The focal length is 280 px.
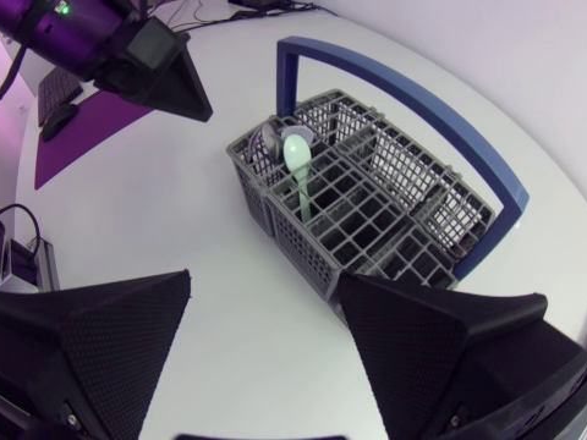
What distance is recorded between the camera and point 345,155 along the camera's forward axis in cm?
23.3

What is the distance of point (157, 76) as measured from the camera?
0.123m

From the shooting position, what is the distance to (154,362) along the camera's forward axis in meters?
0.073

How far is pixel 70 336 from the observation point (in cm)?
3.9

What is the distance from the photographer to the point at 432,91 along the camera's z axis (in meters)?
0.478

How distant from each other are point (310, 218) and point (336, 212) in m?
0.022

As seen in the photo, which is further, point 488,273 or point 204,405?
point 488,273

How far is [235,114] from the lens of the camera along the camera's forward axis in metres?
0.446

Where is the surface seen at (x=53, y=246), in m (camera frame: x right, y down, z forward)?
(-0.389, 0.050, 0.328)

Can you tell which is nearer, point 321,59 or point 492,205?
point 321,59

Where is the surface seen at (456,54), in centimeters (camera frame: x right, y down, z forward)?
(39.4, -37.5, 48.2)

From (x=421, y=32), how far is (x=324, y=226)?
0.630 meters

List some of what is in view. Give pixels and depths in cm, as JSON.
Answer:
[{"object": "basket", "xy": [377, 208], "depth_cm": 21.6}]

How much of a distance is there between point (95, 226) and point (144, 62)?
340mm

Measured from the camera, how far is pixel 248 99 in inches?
18.30

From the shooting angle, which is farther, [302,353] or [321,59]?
[302,353]

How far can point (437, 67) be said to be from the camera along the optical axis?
0.529 meters

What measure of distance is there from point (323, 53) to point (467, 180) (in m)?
0.331
